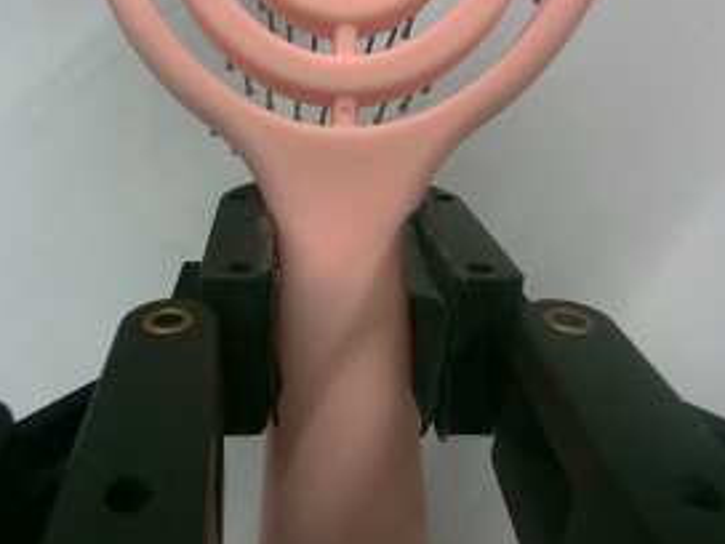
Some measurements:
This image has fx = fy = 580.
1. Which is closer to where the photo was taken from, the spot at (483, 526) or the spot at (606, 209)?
the spot at (483, 526)
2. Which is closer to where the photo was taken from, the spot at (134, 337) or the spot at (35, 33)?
the spot at (134, 337)
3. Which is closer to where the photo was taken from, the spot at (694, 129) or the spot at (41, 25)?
the spot at (694, 129)
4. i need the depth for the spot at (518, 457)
roughly 7.9 centimetres
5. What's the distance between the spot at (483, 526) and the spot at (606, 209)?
roughly 8.0 centimetres
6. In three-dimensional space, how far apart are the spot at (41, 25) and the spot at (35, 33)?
roughly 0.4 centimetres
